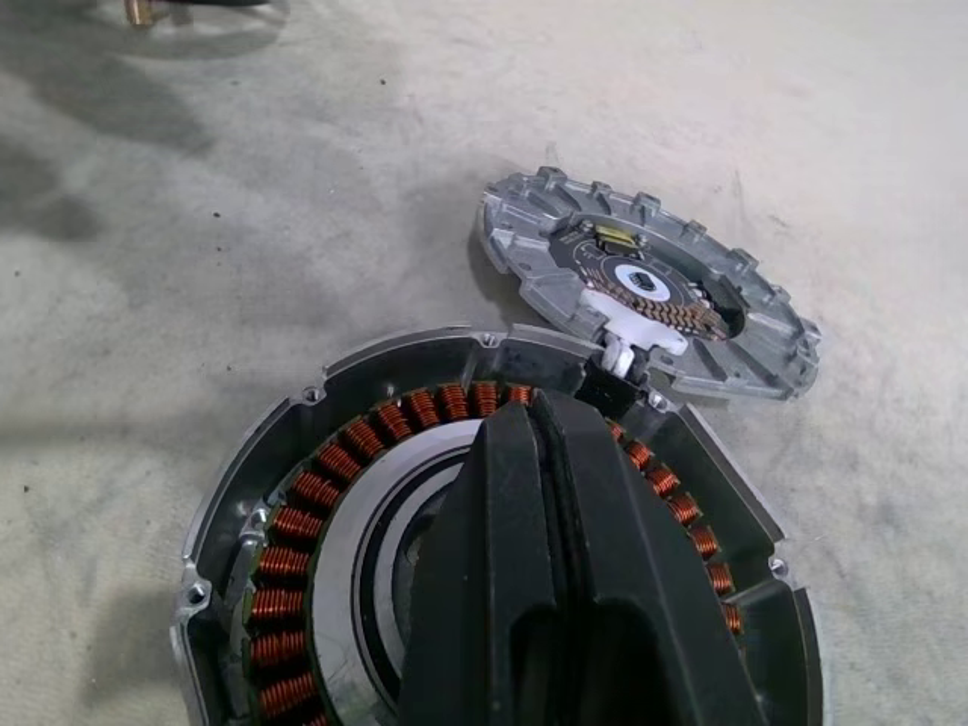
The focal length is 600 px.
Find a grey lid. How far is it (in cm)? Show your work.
Location: (632, 279)
Edges: (484, 194), (807, 390)
Span in pixels = √((807 - 484)² + (390 - 194)²) = 378 px
Real span ≈ 9.0 cm
Depth = focal length · real span / span in pixels = 600 · 9.0 / 378 = 14.3 cm
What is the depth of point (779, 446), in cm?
14.7
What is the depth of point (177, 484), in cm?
11.1
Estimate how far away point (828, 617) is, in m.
0.122
